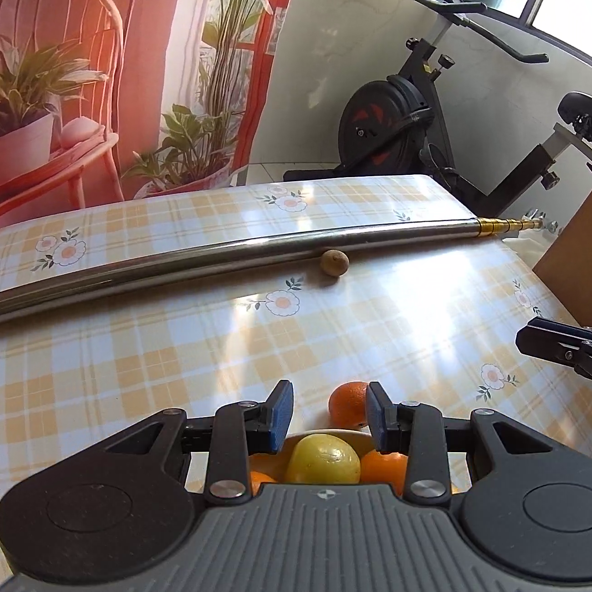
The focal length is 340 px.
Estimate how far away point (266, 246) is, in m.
0.299
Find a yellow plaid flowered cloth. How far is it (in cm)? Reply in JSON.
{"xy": [106, 364], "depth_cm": 21.2}
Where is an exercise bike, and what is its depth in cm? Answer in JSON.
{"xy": [425, 119], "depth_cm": 95.0}
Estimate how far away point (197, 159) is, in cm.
75.4
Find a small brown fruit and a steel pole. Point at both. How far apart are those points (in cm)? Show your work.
Small brown fruit: pixel (334, 262), depth ≈ 32.1 cm
Steel pole: pixel (197, 264), depth ≈ 27.1 cm
Offset across the image ≈ 11.6 cm
Depth offset = 32.1 − 27.1 = 5.0 cm
Total distance = √(offset across the image² + depth offset²) = √(11.6² + 5.0²) = 12.6 cm
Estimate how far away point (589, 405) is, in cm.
31.7
